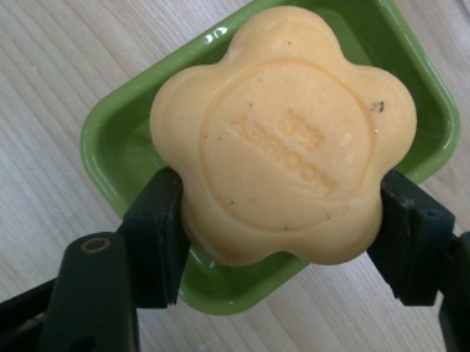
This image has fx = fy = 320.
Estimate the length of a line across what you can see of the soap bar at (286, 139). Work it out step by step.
Real size ≈ 5.5 cm
Edges: (200, 248), (348, 62)
Size in the image = √((348 − 200)² + (248 − 62)²) = 238 px
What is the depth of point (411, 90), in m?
0.117
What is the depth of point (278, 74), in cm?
6.5
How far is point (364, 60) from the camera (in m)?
0.126
